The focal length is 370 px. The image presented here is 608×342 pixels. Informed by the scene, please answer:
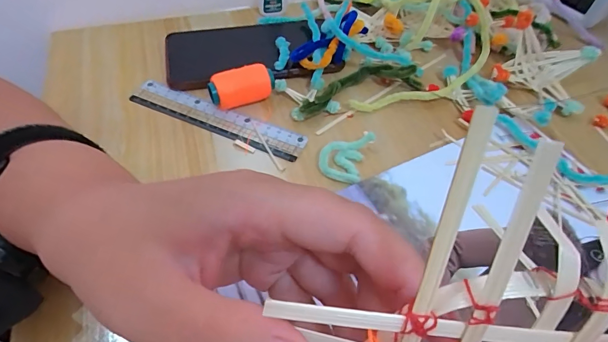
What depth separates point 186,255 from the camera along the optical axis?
119 mm

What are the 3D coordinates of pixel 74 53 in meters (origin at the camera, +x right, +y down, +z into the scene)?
(-0.223, -0.114, 0.363)

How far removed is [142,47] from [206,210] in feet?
1.008

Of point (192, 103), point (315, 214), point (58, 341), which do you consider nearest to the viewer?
point (315, 214)

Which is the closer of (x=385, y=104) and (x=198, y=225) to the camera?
(x=198, y=225)

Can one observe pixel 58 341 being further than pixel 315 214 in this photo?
Yes

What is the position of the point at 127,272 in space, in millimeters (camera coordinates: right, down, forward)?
(-54, 31, 114)

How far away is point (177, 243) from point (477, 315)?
88mm

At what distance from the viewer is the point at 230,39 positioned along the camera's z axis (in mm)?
378

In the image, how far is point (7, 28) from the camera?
1.441ft

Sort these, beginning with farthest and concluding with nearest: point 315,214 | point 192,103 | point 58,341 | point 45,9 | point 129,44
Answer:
point 45,9 → point 129,44 → point 192,103 → point 58,341 → point 315,214

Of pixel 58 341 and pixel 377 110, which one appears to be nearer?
pixel 58 341

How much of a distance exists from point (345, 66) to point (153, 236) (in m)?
0.291

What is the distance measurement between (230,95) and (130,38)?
149mm

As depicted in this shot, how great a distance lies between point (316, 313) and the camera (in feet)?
0.312

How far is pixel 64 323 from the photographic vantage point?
0.216m

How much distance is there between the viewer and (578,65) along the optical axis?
0.359 meters

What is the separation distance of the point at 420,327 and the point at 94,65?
0.372 m

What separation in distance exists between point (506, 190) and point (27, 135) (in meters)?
0.312

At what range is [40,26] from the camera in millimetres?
435

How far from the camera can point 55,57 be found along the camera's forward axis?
1.177ft

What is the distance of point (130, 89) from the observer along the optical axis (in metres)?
0.336

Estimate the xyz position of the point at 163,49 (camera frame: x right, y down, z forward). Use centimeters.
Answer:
(-13.7, -11.9, 36.7)
